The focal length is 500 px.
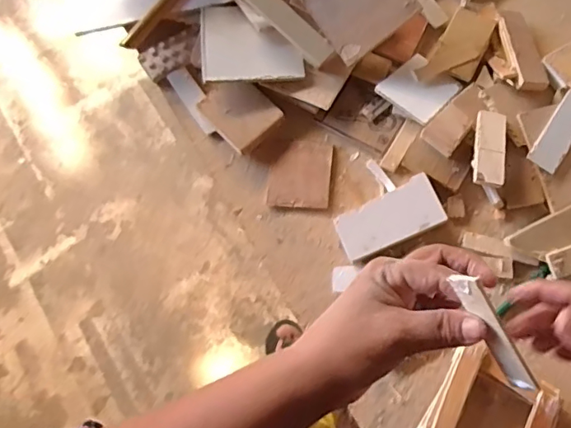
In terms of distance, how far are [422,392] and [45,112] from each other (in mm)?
1492

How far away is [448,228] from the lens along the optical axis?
0.484 metres

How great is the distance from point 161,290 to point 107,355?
18.2cm

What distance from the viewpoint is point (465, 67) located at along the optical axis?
51.1 centimetres

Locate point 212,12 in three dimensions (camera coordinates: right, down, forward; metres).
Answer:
(-0.077, -0.221, 0.554)

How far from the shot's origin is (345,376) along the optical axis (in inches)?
12.47

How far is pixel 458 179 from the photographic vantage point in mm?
482

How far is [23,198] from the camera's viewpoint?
4.976 ft

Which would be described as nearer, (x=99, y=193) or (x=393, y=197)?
(x=393, y=197)

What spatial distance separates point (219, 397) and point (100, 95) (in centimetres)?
145.9

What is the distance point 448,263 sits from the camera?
1.150ft

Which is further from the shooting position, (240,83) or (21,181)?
(21,181)

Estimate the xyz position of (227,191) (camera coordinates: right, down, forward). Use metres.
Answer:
(-0.055, -0.026, 0.544)

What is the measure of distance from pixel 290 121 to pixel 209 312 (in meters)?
0.904

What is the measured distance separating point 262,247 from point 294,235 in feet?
0.107

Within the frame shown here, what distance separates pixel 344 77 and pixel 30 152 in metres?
1.279

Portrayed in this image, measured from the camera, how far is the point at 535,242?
1.456ft

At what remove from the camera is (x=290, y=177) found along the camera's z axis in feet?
1.716

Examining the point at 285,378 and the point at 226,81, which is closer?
the point at 285,378

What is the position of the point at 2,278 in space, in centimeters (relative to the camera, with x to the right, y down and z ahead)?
(-70.3, 15.0, 149.8)

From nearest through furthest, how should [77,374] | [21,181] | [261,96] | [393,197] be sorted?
[393,197]
[261,96]
[77,374]
[21,181]

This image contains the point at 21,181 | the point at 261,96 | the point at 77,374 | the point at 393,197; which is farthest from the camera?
the point at 21,181

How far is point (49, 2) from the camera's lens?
1.638 metres
